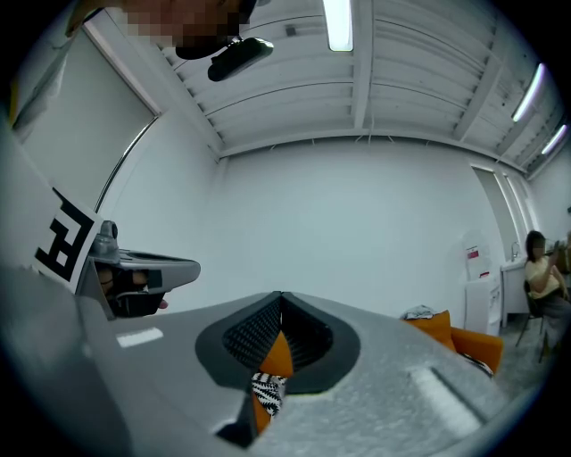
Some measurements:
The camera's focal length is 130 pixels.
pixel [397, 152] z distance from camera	120.7 cm
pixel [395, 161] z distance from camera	117.7 cm
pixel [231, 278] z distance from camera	117.5 cm
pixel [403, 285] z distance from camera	83.1 cm
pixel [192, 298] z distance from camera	116.1 cm
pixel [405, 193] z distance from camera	105.0 cm
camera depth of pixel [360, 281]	93.3 cm
